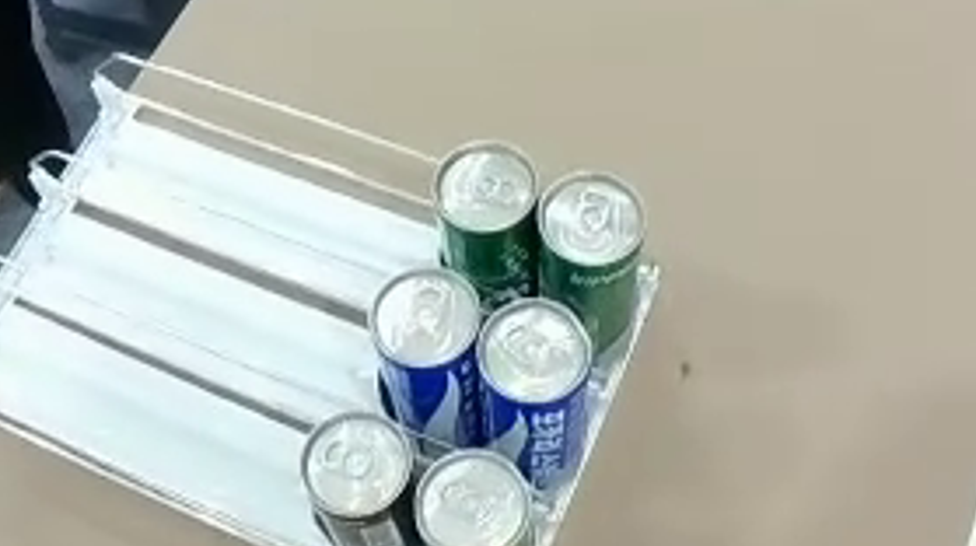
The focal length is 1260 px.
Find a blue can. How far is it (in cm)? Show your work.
Position in the image: (536, 355)
Endpoints: (484, 393), (589, 393)
Size in pixels = 589 - 484 = 105 px
Physical size ≈ 4.7 cm
Depth = focal length · physical size / size in pixels = 1260 · 4.7 / 105 = 56.4 cm
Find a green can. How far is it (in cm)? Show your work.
Position in the image: (589, 215)
Endpoints: (540, 264), (638, 264)
Size in pixels = 638 - 540 = 98 px
Physical size ≈ 4.6 cm
Depth = focal length · physical size / size in pixels = 1260 · 4.6 / 98 = 59.1 cm
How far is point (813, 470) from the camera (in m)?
0.672
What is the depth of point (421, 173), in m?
0.778
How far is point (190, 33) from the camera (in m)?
0.846
